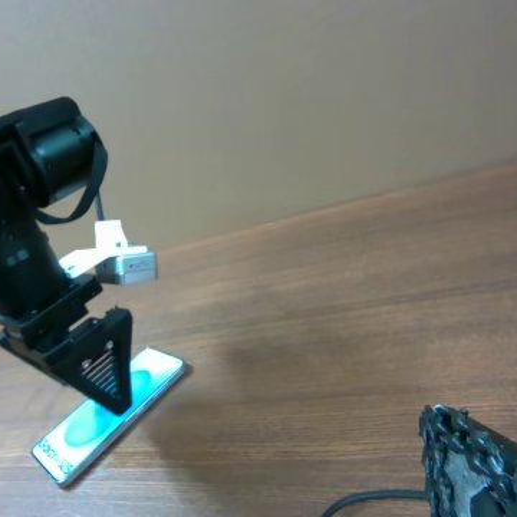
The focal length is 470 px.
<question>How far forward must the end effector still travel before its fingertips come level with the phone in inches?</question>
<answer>8.6</answer>
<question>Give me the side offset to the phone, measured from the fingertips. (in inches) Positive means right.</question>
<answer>-4.3</answer>
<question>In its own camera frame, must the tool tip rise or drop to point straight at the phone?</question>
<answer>down</answer>
